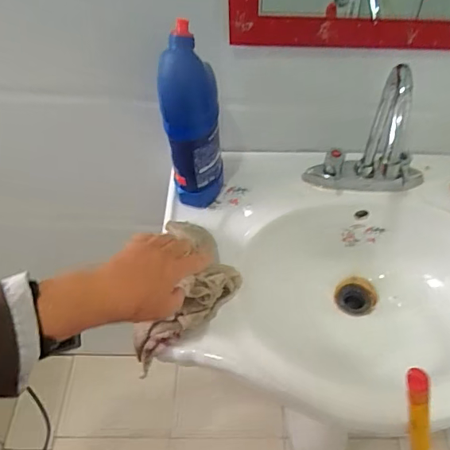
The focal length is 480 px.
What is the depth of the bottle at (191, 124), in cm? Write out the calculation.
Edges: (181, 18), (197, 208)
Actual size ≈ 24.7 cm
Size in pixels = √((197 − 181)² + (208 − 18)²) = 191 px
Distance from the camera = focal length × actual size ÷ size in pixels = 480 × 24.7 ÷ 191 = 62.1 cm
